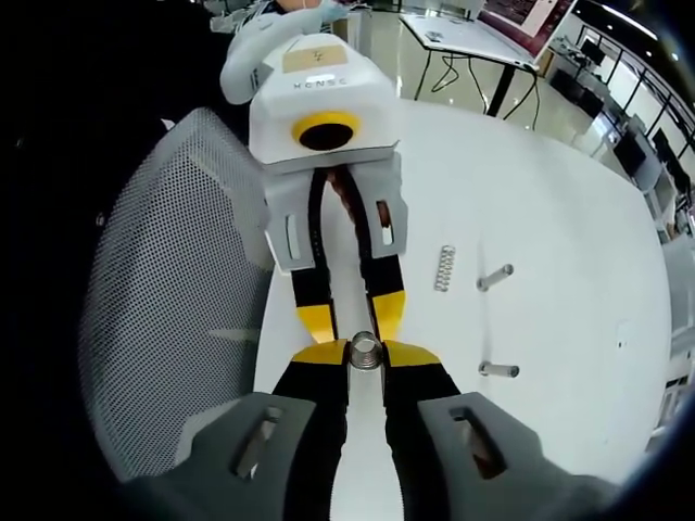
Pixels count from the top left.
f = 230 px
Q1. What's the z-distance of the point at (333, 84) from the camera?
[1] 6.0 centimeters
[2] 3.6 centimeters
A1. 1

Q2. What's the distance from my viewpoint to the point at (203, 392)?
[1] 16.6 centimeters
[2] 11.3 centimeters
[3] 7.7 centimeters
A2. 1

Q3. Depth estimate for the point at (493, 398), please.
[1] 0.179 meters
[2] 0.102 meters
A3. 1

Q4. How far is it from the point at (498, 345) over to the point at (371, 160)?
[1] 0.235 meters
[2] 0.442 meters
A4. 1

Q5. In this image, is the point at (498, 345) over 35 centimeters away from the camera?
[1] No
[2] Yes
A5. 1

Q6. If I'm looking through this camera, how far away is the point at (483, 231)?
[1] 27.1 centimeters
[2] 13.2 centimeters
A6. 1

